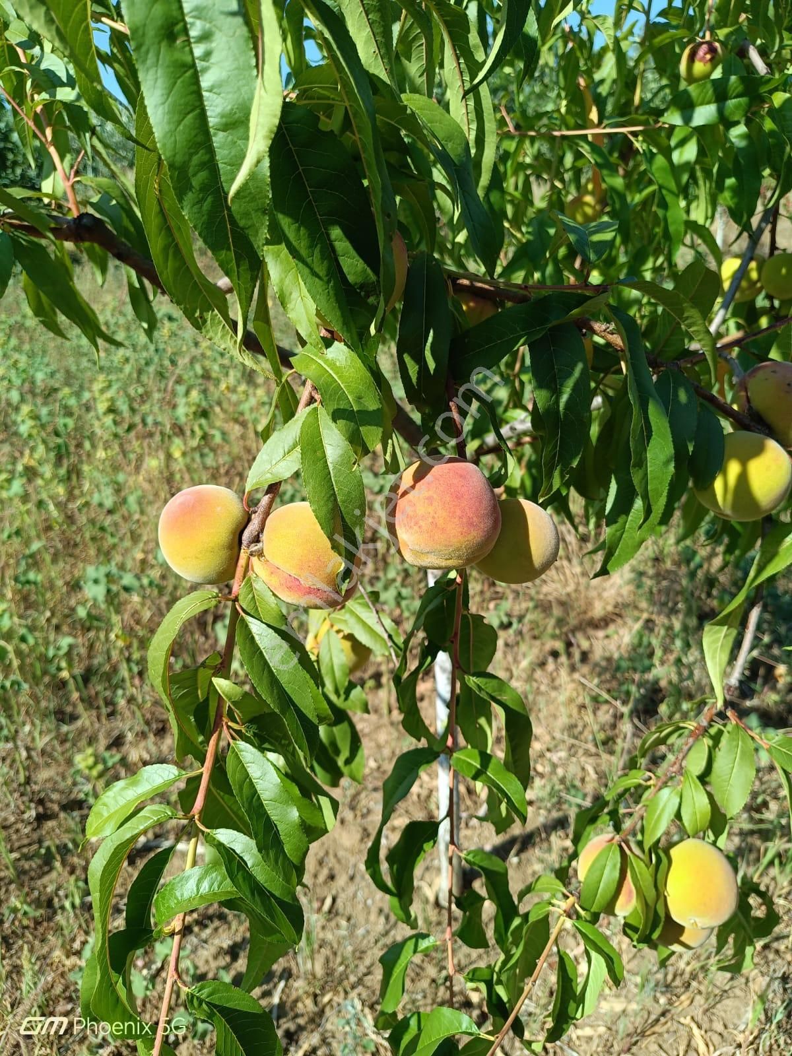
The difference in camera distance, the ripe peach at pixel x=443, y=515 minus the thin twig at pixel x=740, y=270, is -40.5 cm.
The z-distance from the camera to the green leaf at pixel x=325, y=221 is 53.2 cm.
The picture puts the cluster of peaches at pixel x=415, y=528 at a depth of 65.2 cm.
